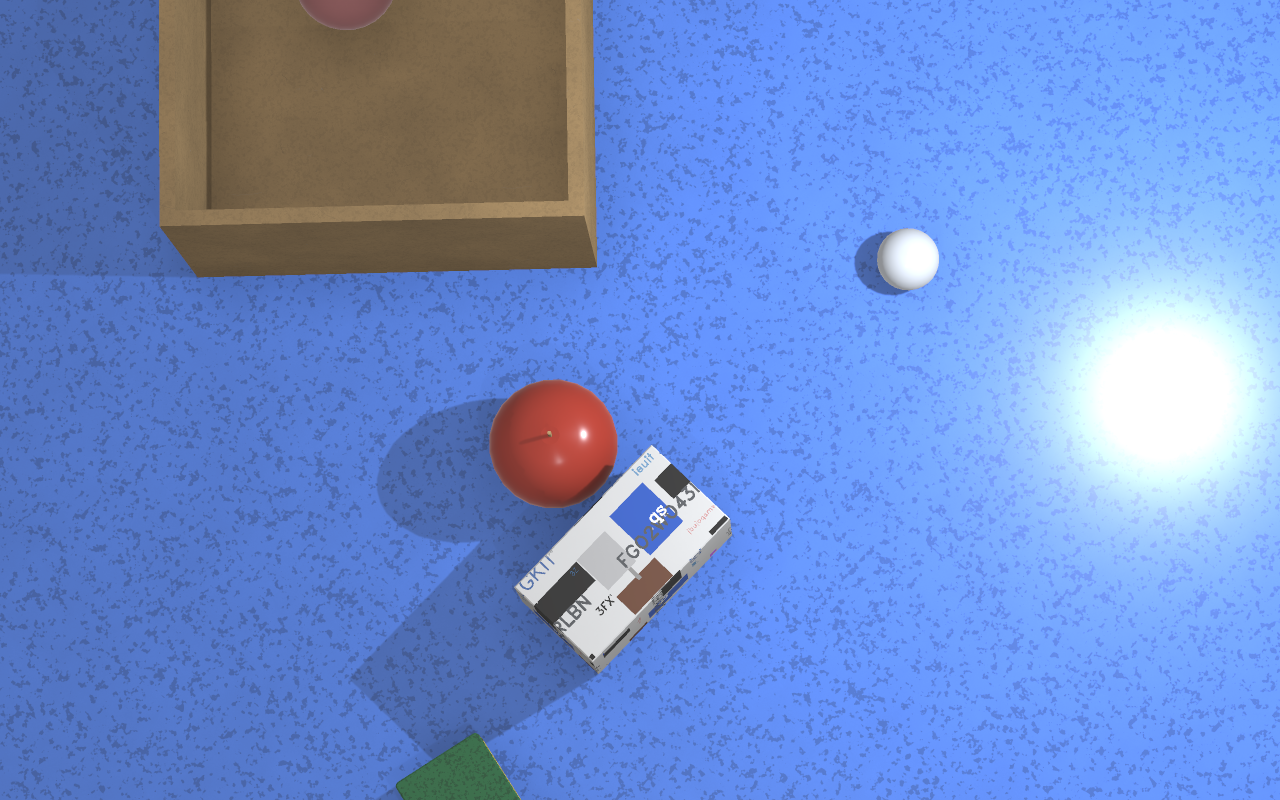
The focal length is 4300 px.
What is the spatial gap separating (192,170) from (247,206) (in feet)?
0.30

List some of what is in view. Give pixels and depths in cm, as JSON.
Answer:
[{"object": "ball", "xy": [908, 259], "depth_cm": 273.7}]

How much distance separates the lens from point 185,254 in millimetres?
2714

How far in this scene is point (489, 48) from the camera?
9.204 feet

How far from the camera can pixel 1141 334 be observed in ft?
9.07

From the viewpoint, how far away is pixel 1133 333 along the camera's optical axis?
9.067 ft

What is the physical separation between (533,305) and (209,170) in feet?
0.75

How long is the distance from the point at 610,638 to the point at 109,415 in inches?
14.65

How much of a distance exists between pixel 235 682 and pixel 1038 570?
0.52 m

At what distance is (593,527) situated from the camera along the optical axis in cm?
267.4

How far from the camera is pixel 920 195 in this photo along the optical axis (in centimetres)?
278.3

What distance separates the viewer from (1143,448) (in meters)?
2.75

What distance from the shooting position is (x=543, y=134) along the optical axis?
2795 millimetres

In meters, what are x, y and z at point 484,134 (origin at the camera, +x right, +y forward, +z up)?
(-0.101, 2.797, 0.173)

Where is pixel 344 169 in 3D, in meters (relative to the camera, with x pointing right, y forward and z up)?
(-0.192, 2.796, 0.150)
